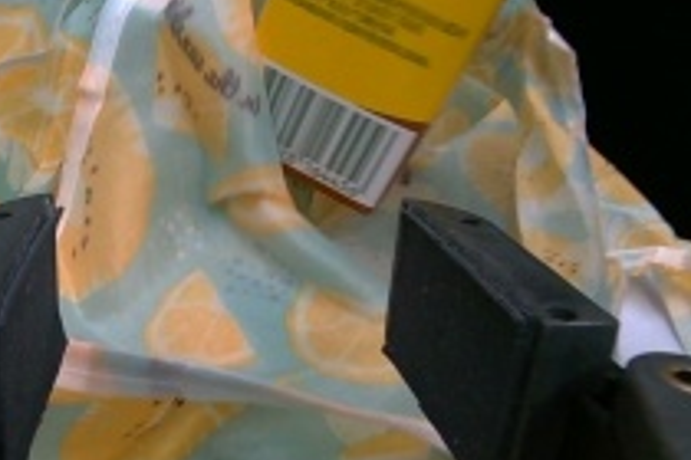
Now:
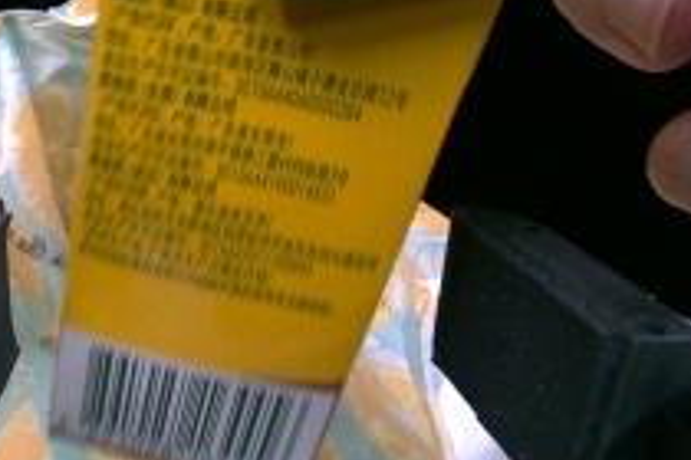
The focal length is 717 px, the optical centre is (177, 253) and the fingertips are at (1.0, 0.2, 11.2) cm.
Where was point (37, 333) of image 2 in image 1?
[210, 195]
